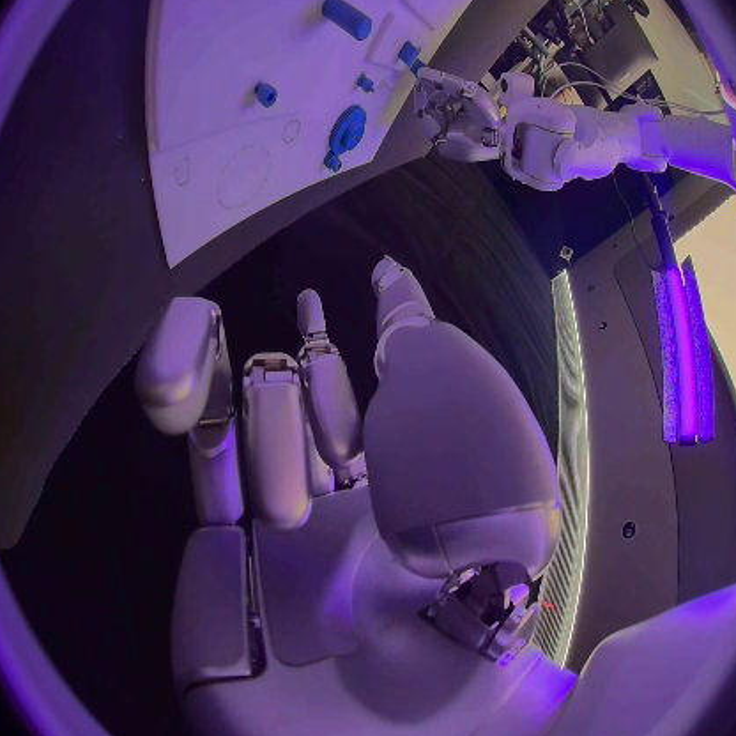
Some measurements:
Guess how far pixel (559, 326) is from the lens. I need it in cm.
191.7 cm
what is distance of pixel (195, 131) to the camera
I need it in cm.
10.0 cm
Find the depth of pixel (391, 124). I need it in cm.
34.8 cm
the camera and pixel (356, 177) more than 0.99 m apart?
no
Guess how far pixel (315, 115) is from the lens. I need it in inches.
7.6 in
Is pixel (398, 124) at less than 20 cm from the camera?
no
